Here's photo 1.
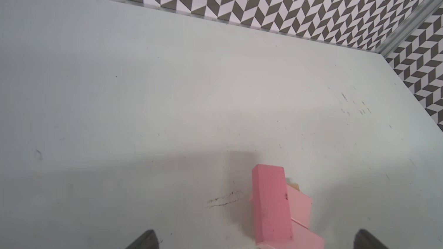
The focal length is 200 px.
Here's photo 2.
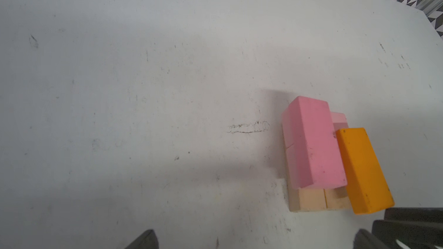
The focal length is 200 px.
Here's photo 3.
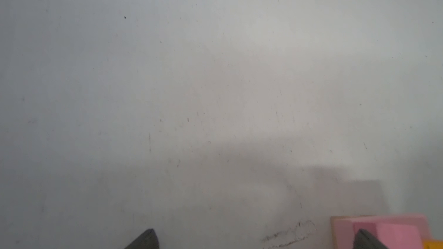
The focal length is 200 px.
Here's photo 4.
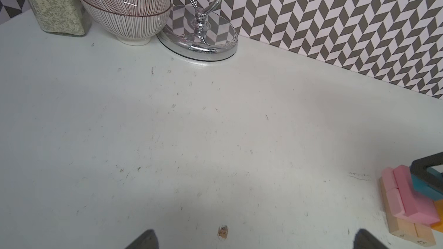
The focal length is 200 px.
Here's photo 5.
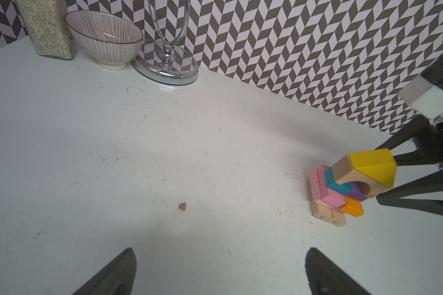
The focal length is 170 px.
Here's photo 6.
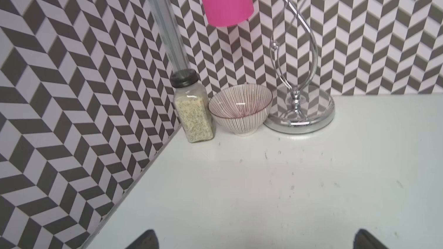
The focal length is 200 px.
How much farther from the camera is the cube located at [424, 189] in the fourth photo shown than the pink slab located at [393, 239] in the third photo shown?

5.2 inches

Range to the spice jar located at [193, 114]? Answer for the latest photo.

13.3 inches

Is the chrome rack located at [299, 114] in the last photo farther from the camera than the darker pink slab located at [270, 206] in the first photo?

Yes

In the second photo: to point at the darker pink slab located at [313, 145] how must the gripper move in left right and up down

1.8 inches to the right, then 0.5 inches up

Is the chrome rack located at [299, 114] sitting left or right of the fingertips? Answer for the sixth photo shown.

Right

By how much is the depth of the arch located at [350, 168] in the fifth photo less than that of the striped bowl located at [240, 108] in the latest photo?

6.5 inches

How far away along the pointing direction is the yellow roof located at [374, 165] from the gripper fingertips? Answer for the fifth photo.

5.2 inches

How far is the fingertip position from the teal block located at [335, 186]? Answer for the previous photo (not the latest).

9.3 inches

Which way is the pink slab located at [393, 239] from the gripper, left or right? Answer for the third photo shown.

Right

